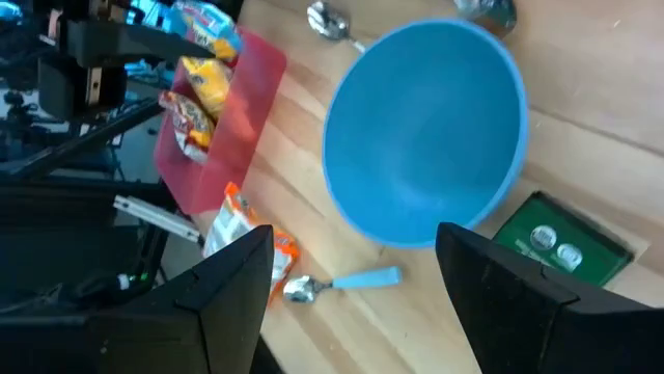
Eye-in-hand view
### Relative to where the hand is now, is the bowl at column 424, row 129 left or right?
Right for the bowl at column 424, row 129.

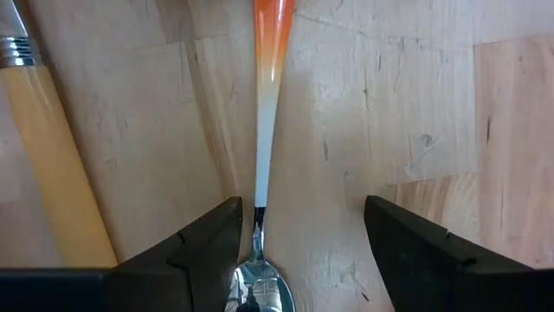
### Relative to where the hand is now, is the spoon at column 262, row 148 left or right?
Left for the spoon at column 262, row 148.

